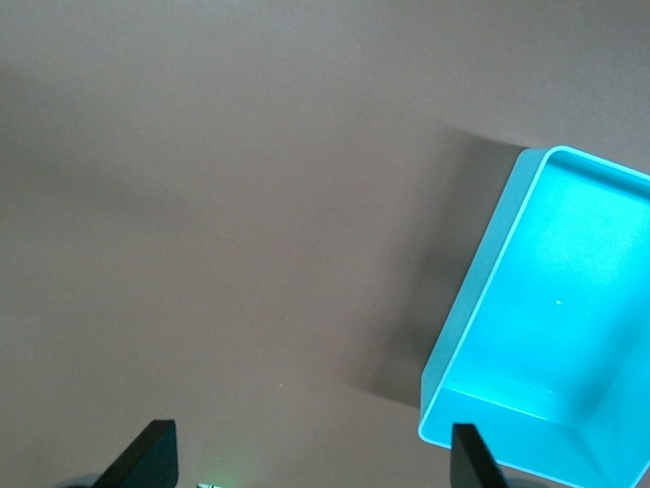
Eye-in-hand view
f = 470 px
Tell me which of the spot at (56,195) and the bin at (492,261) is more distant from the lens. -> I'd go with the spot at (56,195).
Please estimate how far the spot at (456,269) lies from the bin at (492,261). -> Around 96 mm, point to point.
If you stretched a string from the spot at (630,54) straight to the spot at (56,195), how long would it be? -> Somewhere around 633 mm.
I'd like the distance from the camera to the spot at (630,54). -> Depth: 445 mm.
